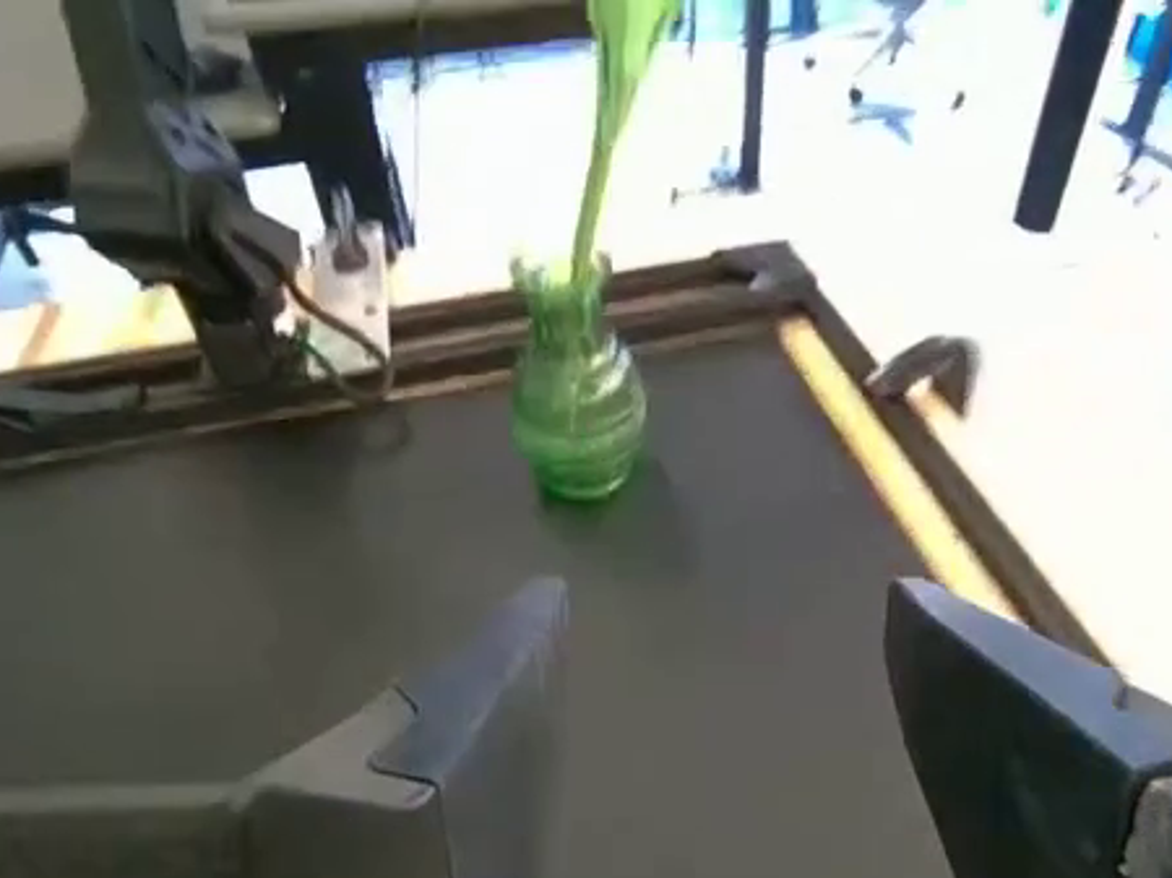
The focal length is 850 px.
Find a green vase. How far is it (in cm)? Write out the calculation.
Position in the image: (582, 402)
Edges: (516, 379), (639, 379)
Size in pixels = 639 - 516 = 123 px
Physical size ~ 6.3 cm
Distance = focal length * physical size / size in pixels = 850 * 6.3 / 123 = 43.5 cm
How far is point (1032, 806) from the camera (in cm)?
7.3
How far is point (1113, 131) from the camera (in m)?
3.128
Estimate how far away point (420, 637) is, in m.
0.410
